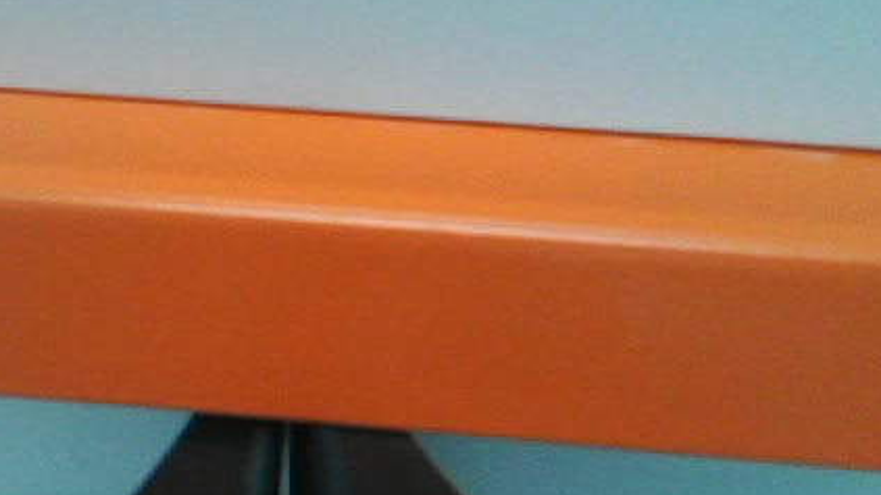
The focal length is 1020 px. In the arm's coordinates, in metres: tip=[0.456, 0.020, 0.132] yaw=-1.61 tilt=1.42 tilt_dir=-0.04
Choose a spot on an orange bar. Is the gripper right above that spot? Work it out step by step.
Orange bar: at (290, 292)
Going straight down, the gripper lands at: (296, 412)
Gap right in the image ≈ -0.001 m
Gap up in the image ≈ -0.017 m (measured parallel to the ground, though from here the point appears above the landing spot)
Image right, in the arm's axes = (cos(yaw), sin(yaw)) = (cos(-1.61), sin(-1.61)) = (-0.039, -0.999)
Image up, in the arm's axes = (-sin(yaw), cos(yaw)) = (0.999, -0.039)
Move = gap right * image right + gap up * image up = -0.001 * (-0.039, -0.999) + (-0.017) * (0.999, -0.039) = (-0.017, 0.002) m
Goal = tip + move = (0.456, 0.020) + (-0.017, 0.002) = (0.439, 0.022) m
Length of the move = sqrt((-0.017)^2 + 0.002^2) = 0.017 m
Lined up (within 0.02 m)? 0.017 < 0.02, so yes
